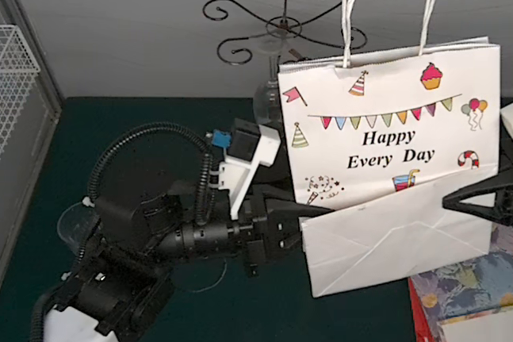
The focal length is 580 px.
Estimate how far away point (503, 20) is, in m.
1.106
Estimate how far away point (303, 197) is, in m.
0.601
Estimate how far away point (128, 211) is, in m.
0.496
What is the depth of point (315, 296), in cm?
65.2
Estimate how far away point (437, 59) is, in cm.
53.0
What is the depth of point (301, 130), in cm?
56.7
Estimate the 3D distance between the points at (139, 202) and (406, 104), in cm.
26.0
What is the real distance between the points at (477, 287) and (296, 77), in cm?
55.6
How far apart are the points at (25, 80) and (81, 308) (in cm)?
41.2
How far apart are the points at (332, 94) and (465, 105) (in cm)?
12.8
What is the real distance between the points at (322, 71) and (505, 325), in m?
0.551
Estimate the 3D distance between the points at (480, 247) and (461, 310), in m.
0.276
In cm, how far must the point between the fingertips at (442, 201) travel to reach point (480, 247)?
10.0
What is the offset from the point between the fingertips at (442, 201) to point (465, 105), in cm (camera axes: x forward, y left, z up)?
-5.1, -1.1, 9.5
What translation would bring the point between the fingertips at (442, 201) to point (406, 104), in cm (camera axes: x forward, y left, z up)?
-5.3, 4.6, 9.6
